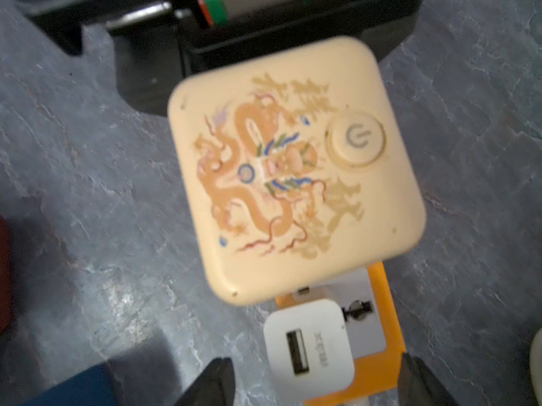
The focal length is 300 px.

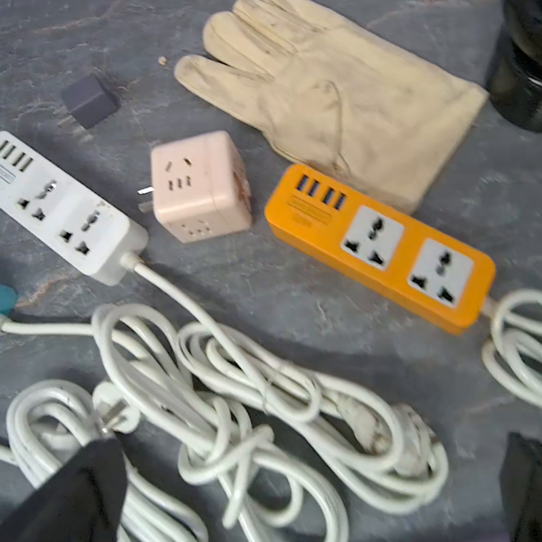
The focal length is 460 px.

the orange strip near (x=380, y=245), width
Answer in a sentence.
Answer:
In reality, the orange strip near (x=380, y=245) is 0.052 m wide.
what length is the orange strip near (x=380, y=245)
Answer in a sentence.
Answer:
The physical length of the orange strip near (x=380, y=245) comes to roughly 0.157 m.
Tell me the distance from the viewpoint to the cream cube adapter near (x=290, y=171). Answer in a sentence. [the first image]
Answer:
The cream cube adapter near (x=290, y=171) is at a depth of 0.067 m.
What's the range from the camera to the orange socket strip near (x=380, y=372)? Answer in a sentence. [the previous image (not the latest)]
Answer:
The orange socket strip near (x=380, y=372) appears at a camera distance of 0.118 m.
